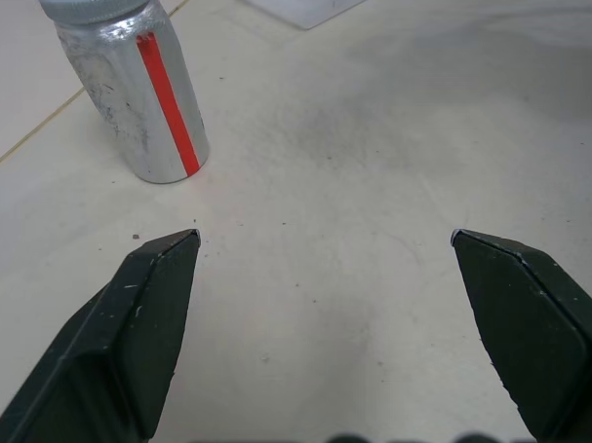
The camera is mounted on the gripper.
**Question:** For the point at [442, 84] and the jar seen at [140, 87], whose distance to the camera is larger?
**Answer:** the point at [442, 84]

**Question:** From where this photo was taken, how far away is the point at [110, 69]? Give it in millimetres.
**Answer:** 176 mm

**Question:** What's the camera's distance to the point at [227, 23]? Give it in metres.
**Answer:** 0.341 m

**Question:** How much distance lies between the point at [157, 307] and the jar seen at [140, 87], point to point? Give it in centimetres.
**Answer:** 14.8 cm

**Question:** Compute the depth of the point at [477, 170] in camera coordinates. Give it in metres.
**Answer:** 0.228 m

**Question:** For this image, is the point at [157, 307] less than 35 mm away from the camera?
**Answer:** nope

